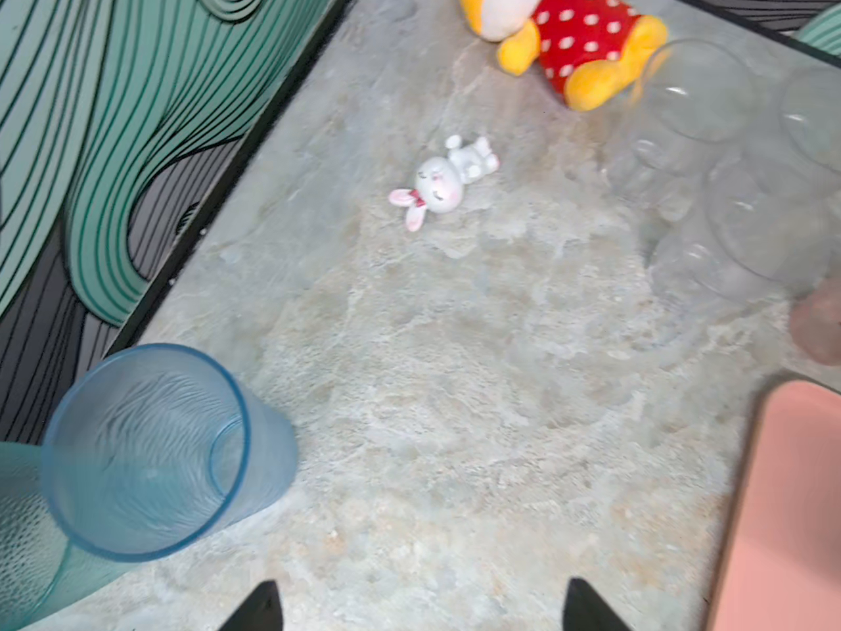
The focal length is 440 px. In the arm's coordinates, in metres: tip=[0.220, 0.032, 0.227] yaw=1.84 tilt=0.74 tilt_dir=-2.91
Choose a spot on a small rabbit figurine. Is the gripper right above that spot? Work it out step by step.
Small rabbit figurine: pixel (446, 181)
Spot straight below the gripper: (408, 515)
Gap right in the image ≈ 0.028 m
Gap up in the image ≈ 0.231 m
Image right, in the arm's axes = (cos(yaw), sin(yaw)) = (cos(1.84), sin(1.84)) = (-0.266, 0.964)
Image up, in the arm's axes = (-sin(yaw), cos(yaw)) = (-0.964, -0.266)
Move = gap right × image right + gap up × image up = 0.028 × (-0.266, 0.964) + 0.231 × (-0.964, -0.266) = (-0.230, -0.034) m
Goal = tip + move = (0.220, 0.032) + (-0.230, -0.034) = (-0.010, -0.002) m
Distance to move = √((-0.230)² + (-0.034)²) = 0.232 m
Lined up (within 0.02 m)? 0.232 ≥ 0.02, so no
